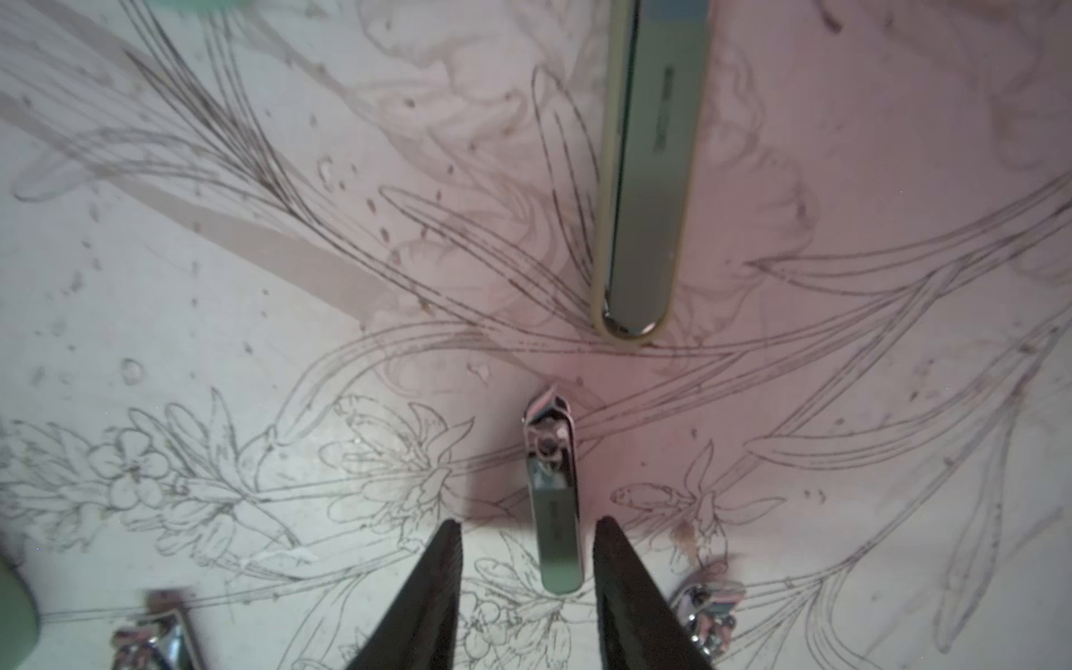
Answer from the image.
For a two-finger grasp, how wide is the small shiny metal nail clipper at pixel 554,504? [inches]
0.5in

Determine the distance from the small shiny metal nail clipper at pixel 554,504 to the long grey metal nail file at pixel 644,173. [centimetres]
7.3cm

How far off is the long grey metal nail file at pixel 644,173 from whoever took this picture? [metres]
0.075m

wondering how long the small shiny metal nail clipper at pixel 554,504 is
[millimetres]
52mm

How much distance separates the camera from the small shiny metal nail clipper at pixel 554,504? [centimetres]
9.2cm

